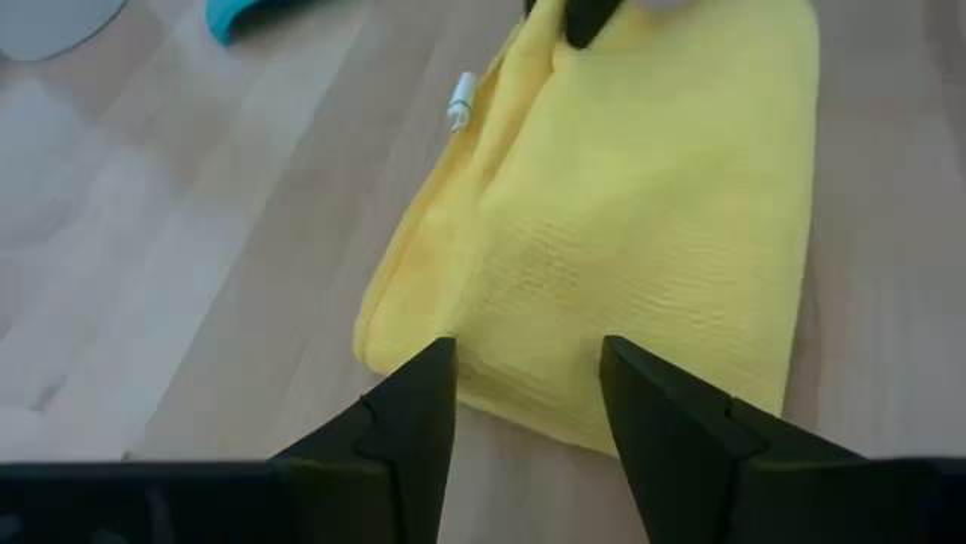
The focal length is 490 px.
Give the two-axis move, ignoring depth, that centers the gripper on the yellow towel near 606,219.
[1] right by 1.9 centimeters / down by 2.8 centimeters
[2] right by 1.9 centimeters / up by 2.8 centimeters
2
What's the remaining forward stroke to the yellow towel near 606,219?
[1] 2.0 centimeters
[2] 7.7 centimeters
[3] 5.0 centimeters
[4] 3.2 centimeters
1
